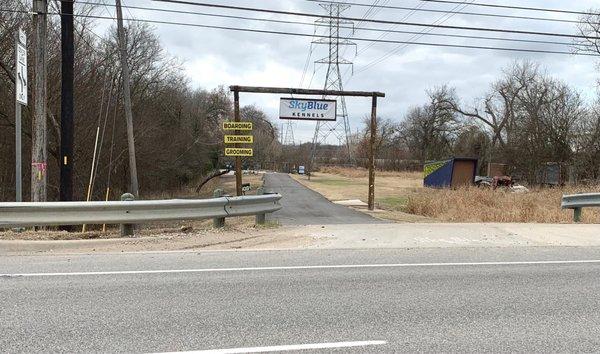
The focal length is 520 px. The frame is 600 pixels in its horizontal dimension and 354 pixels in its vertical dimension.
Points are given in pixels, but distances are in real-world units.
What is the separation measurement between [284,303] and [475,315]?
6.83ft

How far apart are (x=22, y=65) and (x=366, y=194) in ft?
87.8

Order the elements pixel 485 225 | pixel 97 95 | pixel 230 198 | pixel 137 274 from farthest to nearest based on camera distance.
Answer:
pixel 97 95
pixel 485 225
pixel 230 198
pixel 137 274

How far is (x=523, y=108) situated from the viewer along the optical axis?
5772 cm

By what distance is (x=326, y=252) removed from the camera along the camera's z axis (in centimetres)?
956

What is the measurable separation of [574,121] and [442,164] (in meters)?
11.7

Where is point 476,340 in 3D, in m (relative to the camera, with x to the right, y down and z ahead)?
(1.61, 1.49, 4.70)

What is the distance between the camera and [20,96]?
441 inches

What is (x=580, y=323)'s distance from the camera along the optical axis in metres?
5.27

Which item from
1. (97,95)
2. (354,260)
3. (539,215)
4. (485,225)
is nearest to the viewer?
(354,260)

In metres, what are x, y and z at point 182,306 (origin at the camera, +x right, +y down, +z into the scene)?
(-1.29, 1.42, 5.68)

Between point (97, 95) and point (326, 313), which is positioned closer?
point (326, 313)

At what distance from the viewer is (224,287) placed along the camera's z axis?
21.6 ft

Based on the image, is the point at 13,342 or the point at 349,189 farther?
the point at 349,189

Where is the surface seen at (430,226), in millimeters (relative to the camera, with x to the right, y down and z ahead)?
(3392, 1287, 13430)

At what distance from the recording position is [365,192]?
125 ft

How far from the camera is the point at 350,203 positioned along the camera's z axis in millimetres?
27359

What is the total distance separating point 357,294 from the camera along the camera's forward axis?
20.7 ft

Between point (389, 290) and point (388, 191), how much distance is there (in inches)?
1351

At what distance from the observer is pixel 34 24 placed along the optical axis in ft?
43.1

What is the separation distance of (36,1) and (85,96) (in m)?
14.3

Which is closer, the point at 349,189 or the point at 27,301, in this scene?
the point at 27,301

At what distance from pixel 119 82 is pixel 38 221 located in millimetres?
24663
